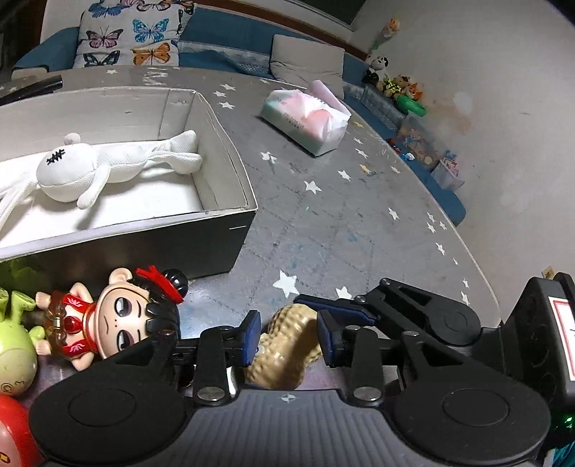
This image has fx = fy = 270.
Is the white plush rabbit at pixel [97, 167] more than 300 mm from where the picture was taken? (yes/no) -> No
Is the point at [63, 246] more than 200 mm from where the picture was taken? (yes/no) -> No
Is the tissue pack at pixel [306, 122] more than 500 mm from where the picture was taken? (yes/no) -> No
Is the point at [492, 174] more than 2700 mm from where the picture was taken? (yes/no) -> No
